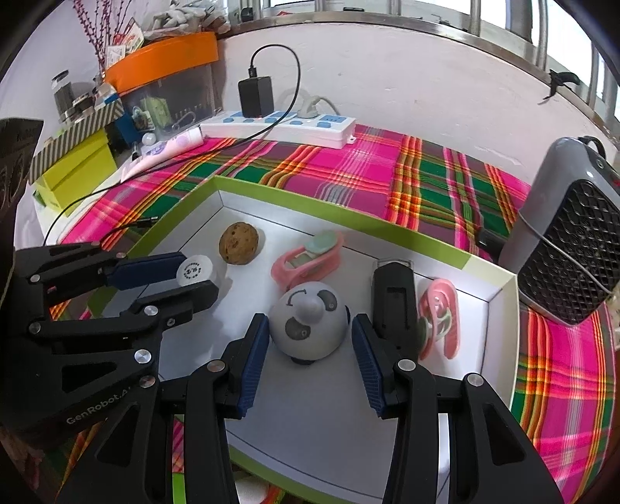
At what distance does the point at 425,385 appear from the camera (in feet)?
0.21

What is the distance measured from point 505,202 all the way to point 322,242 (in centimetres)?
26.2

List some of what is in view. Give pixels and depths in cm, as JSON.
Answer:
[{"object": "grey panda-faced toy", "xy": [308, 326], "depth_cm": 11.5}]

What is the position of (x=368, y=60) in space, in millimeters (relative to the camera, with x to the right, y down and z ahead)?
(105, -349, 299)

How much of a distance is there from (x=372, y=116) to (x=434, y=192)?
0.818ft

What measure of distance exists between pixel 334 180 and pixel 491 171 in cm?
26.6

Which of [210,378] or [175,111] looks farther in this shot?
[175,111]

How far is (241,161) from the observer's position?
0.886 ft

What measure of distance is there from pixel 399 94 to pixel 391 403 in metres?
0.45

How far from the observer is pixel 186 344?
0.417 ft

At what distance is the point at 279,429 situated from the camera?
0.322 feet

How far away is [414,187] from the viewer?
0.23 meters

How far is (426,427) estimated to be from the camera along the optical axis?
0.156 feet

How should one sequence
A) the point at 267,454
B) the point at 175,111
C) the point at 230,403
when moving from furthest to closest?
the point at 175,111 > the point at 267,454 > the point at 230,403

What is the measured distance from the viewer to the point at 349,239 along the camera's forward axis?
163mm

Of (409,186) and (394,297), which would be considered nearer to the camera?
(394,297)

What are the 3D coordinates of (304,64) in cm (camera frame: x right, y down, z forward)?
(-0.7, -37.5, 34.6)

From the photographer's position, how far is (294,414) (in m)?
0.10
